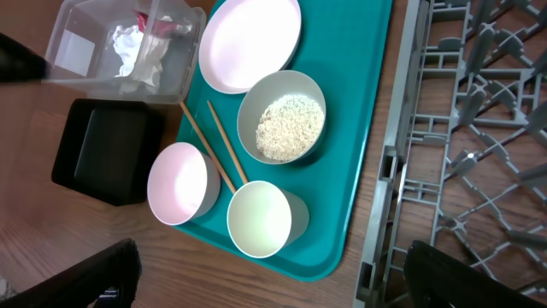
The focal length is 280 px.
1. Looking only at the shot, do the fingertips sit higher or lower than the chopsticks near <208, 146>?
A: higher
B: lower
B: lower
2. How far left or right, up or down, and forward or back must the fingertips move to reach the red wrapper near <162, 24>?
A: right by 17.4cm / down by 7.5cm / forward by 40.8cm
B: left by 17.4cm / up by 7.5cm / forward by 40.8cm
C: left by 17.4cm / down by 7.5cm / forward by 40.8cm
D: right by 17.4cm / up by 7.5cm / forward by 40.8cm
B: left by 17.4cm / up by 7.5cm / forward by 40.8cm
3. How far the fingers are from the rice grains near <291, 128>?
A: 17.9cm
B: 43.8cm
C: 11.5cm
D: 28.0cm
D: 28.0cm
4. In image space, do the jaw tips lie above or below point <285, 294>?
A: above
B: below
A: above
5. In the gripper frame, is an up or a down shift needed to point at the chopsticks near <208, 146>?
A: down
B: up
A: down
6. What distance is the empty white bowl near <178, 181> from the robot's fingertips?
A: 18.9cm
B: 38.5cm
B: 38.5cm
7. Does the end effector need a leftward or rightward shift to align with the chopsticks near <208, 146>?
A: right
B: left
B: left
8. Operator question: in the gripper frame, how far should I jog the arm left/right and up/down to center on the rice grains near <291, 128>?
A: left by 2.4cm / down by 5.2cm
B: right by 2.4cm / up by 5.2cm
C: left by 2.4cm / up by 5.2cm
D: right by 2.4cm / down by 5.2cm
D: right by 2.4cm / down by 5.2cm
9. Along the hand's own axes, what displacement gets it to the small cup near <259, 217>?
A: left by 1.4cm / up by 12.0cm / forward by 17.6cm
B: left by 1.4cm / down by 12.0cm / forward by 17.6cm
B: left by 1.4cm / down by 12.0cm / forward by 17.6cm
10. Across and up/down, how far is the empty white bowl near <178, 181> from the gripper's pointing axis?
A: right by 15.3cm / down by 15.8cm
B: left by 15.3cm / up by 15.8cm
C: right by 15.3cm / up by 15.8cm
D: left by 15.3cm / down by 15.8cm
D: left by 15.3cm / down by 15.8cm
